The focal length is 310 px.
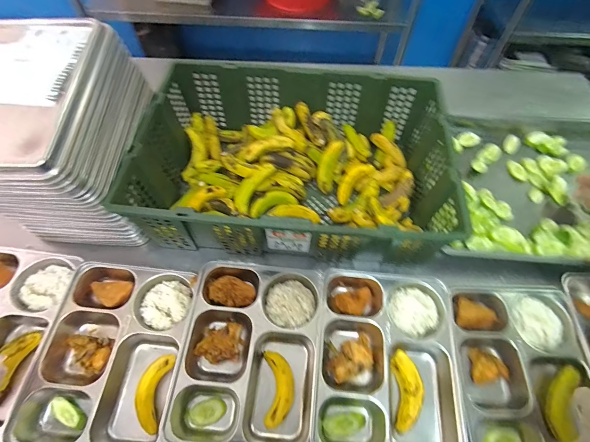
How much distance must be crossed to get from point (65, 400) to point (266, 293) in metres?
0.35

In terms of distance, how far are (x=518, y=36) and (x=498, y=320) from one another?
1.80 meters

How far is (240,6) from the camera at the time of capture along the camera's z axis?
5.733 ft

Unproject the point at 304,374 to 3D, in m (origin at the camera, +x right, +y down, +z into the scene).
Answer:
(0.016, 0.256, 0.498)

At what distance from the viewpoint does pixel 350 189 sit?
0.67 meters

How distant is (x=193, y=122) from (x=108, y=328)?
474 millimetres

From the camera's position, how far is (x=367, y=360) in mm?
491

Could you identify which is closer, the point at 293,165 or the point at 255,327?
the point at 255,327

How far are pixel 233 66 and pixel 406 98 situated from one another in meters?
0.38

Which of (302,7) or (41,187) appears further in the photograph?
(302,7)

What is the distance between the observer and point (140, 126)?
1.850 ft

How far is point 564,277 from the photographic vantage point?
0.54m

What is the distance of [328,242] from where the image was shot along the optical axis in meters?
0.51

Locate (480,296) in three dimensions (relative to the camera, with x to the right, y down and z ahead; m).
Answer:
(0.338, 0.140, 0.546)

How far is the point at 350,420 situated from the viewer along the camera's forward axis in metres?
0.46

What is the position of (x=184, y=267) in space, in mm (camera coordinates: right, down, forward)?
(-226, 97, 631)

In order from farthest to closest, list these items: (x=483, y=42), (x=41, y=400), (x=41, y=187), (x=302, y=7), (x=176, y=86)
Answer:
1. (x=483, y=42)
2. (x=302, y=7)
3. (x=176, y=86)
4. (x=41, y=400)
5. (x=41, y=187)

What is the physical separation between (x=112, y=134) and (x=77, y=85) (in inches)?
2.98

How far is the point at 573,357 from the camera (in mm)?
483

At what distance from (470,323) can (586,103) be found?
91.7 cm

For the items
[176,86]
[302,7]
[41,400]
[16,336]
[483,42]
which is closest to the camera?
[41,400]

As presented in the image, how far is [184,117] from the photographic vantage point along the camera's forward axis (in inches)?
28.20

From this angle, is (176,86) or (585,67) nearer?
(176,86)
